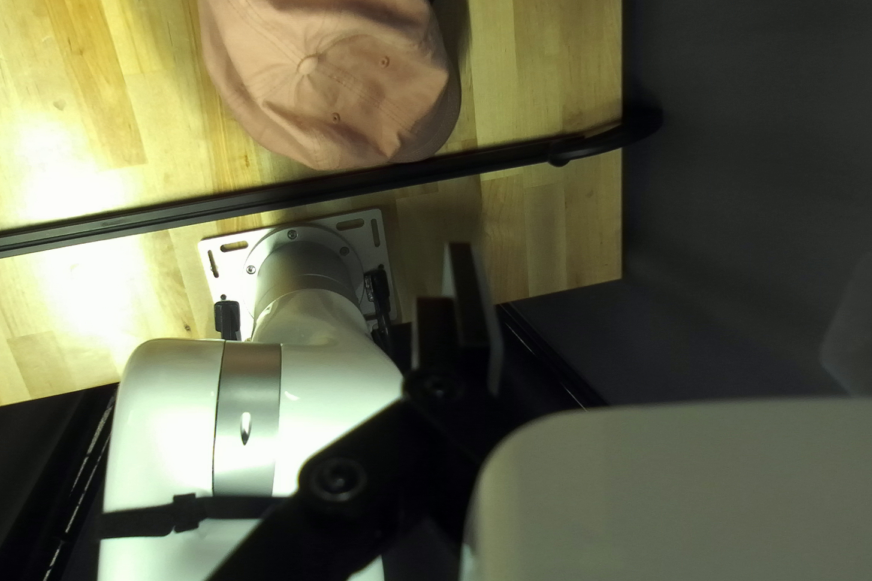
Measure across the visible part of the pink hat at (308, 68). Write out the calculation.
Actual size ≈ 18.4 cm
Edge pixels: (207, 68), (448, 68)
Size in pixels = 448 − 207 = 241 px
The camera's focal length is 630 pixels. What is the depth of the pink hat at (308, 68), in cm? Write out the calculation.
Distance from the camera = focal length × actual size ÷ size in pixels = 630 × 18.4 ÷ 241 = 48.1 cm
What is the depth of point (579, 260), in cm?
71.7
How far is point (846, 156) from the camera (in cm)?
42.8
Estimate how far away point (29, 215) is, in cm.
60.8
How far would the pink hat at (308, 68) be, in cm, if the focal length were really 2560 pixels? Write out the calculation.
Distance from the camera = focal length × actual size ÷ size in pixels = 2560 × 18.4 ÷ 241 = 195.5 cm
